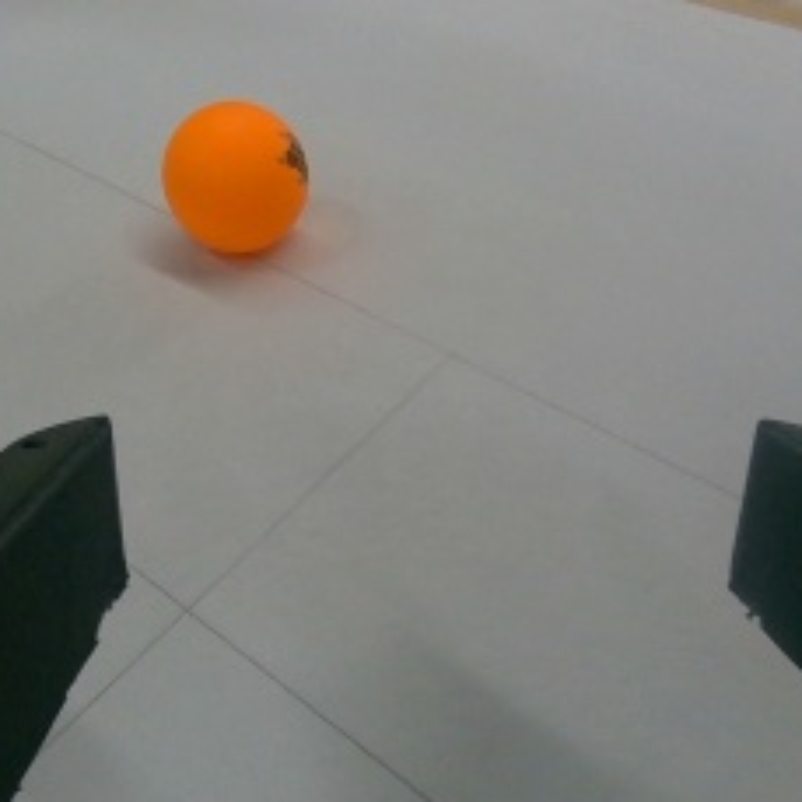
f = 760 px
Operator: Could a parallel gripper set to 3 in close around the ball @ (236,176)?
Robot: yes
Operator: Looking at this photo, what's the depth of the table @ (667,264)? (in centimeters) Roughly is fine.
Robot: It's about 23 cm away.
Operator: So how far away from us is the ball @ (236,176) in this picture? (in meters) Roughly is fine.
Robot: Approximately 0.20 m.
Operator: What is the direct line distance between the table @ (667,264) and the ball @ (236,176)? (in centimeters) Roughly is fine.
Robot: They're about 13 cm apart.
